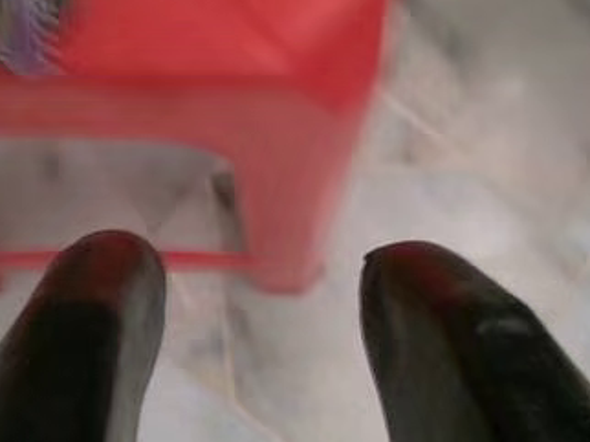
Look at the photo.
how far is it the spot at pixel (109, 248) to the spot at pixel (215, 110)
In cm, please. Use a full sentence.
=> The spot at pixel (215, 110) lies at a distance from the spot at pixel (109, 248) of about 16.4 cm.
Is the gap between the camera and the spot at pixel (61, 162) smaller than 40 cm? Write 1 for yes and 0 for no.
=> 0
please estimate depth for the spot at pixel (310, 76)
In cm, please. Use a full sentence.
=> The spot at pixel (310, 76) is at a depth of 24.4 cm.
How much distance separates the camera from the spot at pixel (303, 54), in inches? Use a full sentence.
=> The spot at pixel (303, 54) is at a depth of 9.6 in.
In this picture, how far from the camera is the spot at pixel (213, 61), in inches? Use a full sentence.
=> The spot at pixel (213, 61) sits 9.4 in from the camera.
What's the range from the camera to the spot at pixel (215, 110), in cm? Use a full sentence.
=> The camera sees the spot at pixel (215, 110) at a depth of 24.7 cm.
